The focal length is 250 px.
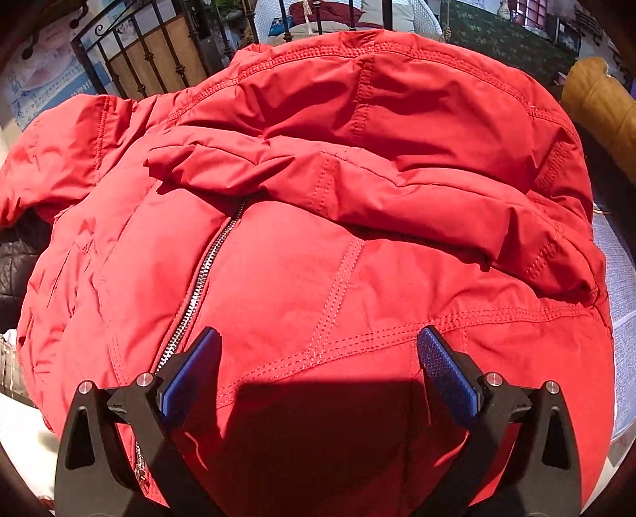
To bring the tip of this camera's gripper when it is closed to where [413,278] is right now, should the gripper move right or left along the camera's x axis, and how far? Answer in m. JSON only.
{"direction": "right", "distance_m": 0.050}

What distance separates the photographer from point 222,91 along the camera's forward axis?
15.8 cm

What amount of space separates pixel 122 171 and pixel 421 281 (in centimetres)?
28.1

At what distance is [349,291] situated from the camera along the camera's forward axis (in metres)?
0.12

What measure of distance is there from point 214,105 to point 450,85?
6.91 inches

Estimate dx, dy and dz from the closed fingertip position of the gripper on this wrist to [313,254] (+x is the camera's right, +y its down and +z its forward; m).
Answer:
(-0.003, -0.039, 0.004)

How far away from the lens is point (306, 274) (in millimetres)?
127

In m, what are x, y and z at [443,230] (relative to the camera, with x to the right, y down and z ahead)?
(0.069, -0.015, 0.120)

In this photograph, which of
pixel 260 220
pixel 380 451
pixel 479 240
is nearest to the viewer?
pixel 380 451

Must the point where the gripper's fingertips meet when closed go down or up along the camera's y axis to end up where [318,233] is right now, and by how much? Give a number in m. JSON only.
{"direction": "up", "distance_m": 0.051}

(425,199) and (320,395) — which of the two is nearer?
(320,395)

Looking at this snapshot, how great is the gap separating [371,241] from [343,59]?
0.13m

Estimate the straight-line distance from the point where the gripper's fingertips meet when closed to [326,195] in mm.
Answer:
76

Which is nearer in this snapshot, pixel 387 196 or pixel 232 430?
pixel 232 430

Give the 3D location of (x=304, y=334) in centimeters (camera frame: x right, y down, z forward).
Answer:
(-0.6, 3.6, 11.3)

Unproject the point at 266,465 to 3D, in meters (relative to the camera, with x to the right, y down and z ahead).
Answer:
(-0.023, 0.095, 0.081)

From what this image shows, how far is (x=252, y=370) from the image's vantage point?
0.10 metres

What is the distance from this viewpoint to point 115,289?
115 millimetres

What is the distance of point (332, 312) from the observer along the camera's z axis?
117 millimetres

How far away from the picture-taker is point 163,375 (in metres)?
0.07

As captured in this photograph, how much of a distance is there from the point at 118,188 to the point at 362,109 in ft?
0.71

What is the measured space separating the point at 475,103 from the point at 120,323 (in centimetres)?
24.6

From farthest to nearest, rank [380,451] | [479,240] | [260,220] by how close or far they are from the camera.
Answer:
[260,220] → [479,240] → [380,451]

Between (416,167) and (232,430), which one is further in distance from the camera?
(416,167)

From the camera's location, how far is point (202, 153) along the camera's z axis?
14.9 centimetres

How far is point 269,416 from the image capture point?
0.307ft

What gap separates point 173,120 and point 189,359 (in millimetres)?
221
